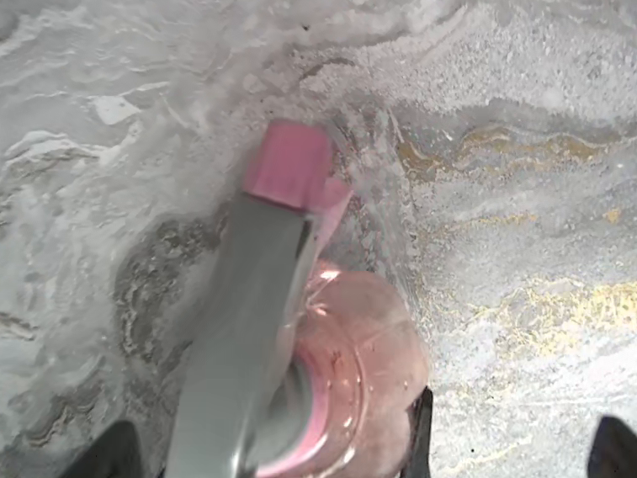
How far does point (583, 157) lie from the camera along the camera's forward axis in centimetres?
32.8

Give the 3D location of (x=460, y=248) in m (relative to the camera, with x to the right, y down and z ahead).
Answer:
(0.093, 0.004, 0.365)

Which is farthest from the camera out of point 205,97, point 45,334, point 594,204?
point 45,334

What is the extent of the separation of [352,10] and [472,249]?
0.539ft

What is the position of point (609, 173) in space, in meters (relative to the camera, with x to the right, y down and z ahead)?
(0.176, -0.037, 0.325)

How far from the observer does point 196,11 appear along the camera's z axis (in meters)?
0.384

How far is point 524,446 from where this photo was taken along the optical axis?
381 mm

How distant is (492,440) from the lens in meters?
0.387

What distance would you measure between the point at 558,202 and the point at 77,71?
0.351m

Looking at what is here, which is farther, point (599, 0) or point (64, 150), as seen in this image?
point (64, 150)

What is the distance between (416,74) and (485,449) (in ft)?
0.766

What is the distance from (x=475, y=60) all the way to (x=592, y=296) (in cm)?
15.5

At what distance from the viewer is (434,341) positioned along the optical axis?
38.4cm

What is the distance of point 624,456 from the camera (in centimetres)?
8.6

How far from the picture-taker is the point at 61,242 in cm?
46.0

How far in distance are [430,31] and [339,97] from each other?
0.236 feet

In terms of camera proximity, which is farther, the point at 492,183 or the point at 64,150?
the point at 64,150

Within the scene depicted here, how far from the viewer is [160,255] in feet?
1.430

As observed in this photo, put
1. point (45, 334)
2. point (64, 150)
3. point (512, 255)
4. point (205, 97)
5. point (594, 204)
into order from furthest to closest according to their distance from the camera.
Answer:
point (45, 334) → point (64, 150) → point (205, 97) → point (512, 255) → point (594, 204)

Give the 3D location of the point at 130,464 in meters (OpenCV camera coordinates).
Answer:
(-0.030, 0.033, 0.104)

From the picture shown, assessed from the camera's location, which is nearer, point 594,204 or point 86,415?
point 594,204

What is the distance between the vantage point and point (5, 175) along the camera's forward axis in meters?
0.464

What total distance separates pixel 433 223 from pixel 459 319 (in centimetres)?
6.1
